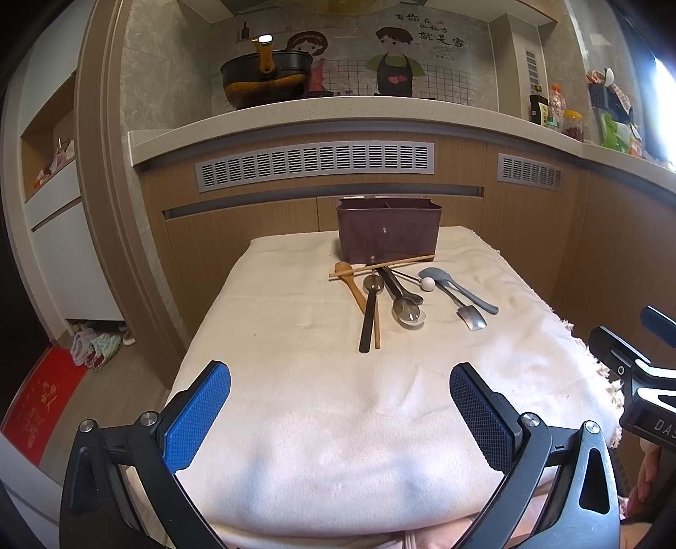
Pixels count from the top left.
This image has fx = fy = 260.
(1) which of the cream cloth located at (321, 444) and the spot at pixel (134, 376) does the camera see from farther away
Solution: The spot at pixel (134, 376) is more distant.
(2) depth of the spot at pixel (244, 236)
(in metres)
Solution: 0.640 m or so.
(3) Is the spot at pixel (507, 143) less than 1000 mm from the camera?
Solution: yep
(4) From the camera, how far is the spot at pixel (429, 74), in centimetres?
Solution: I'd estimate 83.0 cm.
